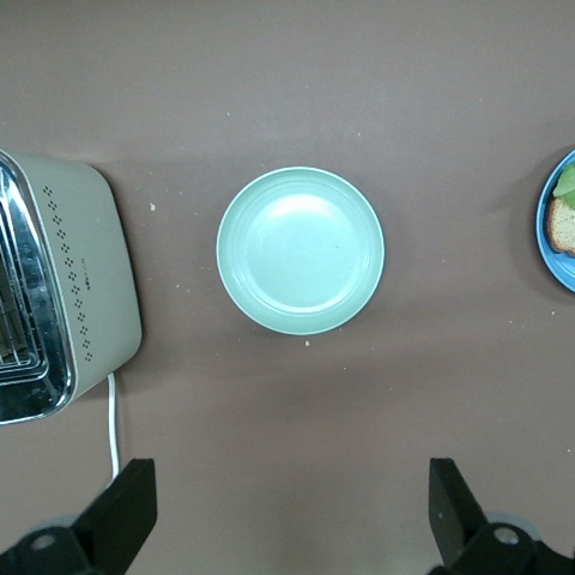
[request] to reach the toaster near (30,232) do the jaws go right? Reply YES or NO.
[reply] NO
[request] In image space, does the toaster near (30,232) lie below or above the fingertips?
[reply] above
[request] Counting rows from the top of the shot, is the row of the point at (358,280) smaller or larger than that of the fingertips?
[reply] smaller
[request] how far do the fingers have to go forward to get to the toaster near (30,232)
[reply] about 234 millimeters
